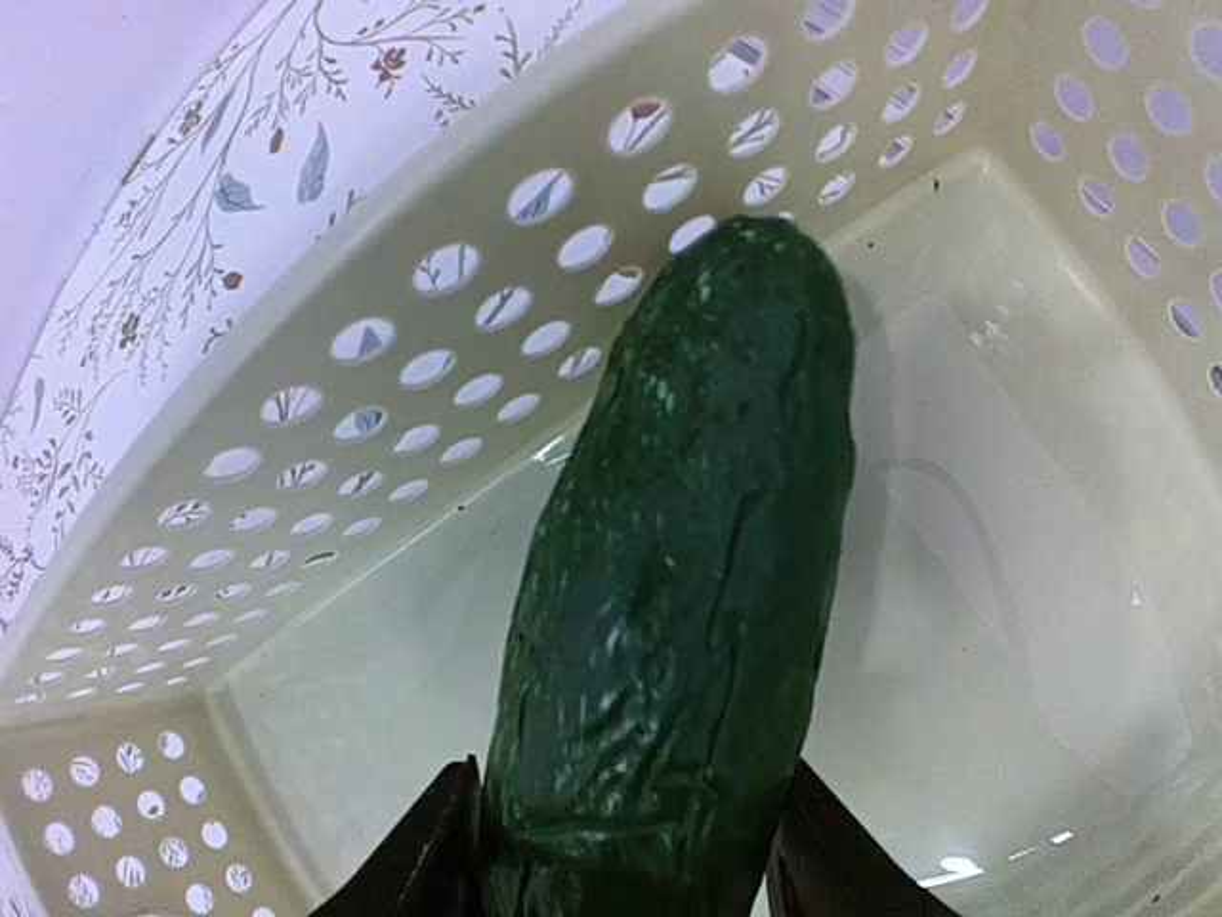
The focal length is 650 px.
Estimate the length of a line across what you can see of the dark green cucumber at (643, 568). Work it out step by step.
True size ~ 3.7 cm
Edges: (531, 547), (829, 605)
Size in the image = sqrt((829 - 531)**2 + (605 - 547)**2) = 304 px
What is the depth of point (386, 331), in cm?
8.4
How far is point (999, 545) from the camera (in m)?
0.12
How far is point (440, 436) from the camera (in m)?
0.12
